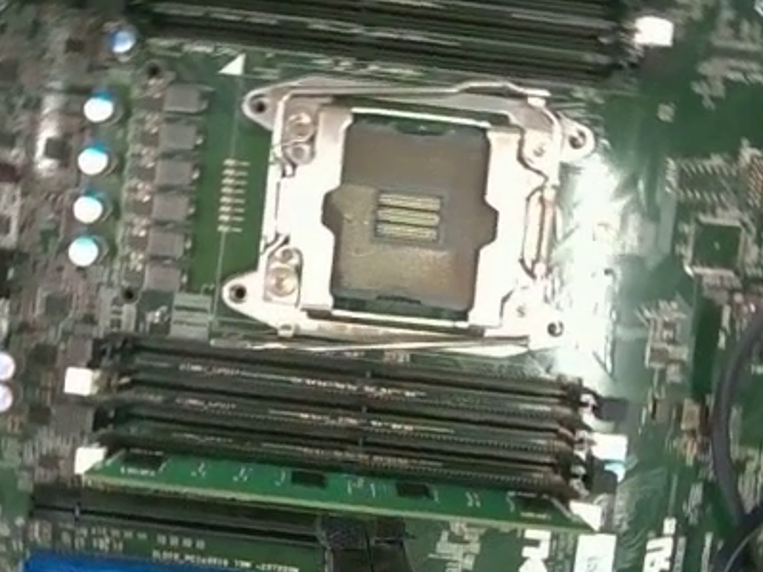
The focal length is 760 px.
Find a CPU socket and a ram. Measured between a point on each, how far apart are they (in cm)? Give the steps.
CPU socket: pixel (404, 222), depth ≈ 22.0 cm
Ram: pixel (329, 479), depth ≈ 21.4 cm
Difference in the image plane ≈ 7.6 cm
Depth difference = 22.0 - 21.4 = 0.6 cm
Straight-line distance = √(difference in the image plane² + depth difference²) = √(7.6² + 0.6²) = 7.6 cm
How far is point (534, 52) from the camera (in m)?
0.219
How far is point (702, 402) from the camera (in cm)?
22.4
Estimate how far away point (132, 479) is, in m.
0.195
